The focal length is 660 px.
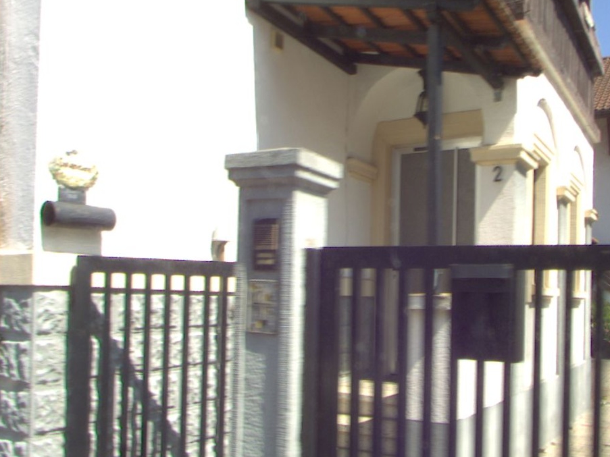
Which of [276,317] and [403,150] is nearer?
[276,317]

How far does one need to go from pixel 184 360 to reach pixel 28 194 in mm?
1107

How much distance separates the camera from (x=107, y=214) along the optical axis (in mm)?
3573

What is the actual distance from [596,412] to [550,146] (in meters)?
4.17

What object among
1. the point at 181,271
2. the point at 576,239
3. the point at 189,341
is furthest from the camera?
the point at 576,239

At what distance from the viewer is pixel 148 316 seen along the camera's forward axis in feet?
12.7

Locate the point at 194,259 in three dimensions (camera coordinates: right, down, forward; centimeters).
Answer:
(-70, 20, 426)

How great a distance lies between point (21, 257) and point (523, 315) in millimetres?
2382

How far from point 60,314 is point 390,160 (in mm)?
3982

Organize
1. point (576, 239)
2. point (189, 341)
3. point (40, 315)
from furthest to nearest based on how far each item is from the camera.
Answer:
point (576, 239)
point (189, 341)
point (40, 315)

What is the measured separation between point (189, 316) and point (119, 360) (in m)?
0.63

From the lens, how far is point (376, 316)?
95.3 inches

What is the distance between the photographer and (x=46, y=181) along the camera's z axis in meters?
3.37

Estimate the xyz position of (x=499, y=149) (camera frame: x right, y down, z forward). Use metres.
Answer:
(1.58, -0.61, 5.36)

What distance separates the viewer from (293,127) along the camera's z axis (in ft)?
17.2

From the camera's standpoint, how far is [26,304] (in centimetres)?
324

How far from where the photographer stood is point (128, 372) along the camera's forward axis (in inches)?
131

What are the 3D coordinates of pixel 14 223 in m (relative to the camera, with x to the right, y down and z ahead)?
(-1.45, -0.02, 3.42)

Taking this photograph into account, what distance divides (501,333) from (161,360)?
2.31m

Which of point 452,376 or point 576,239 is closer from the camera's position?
point 452,376

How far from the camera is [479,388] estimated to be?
169 inches

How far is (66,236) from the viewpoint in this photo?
11.3 feet
